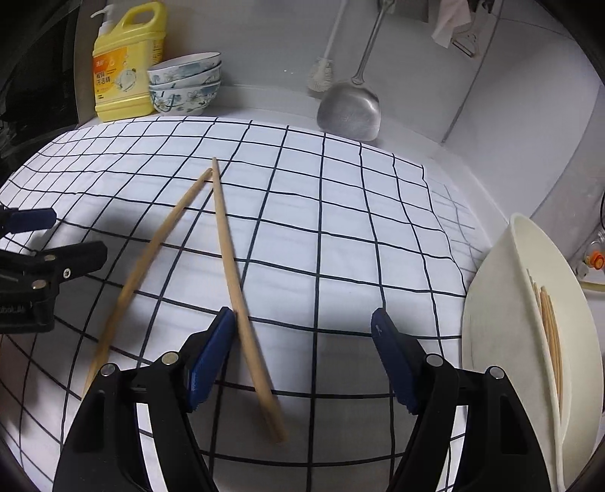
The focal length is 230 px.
The spot at [414, 304] vs the spot at [265, 167], which is nearer the lens?
The spot at [414, 304].

Where along the depth axis is the spot at [131, 209], counting from the camera? A rough figure will do.
Approximately 15 cm.

Find which of the spot at [155, 329] and the spot at [388, 192] lies farther from the camera.
The spot at [388, 192].

Depth estimate for the spot at [291, 300], please. A rough figure will do.
Approximately 14 cm.

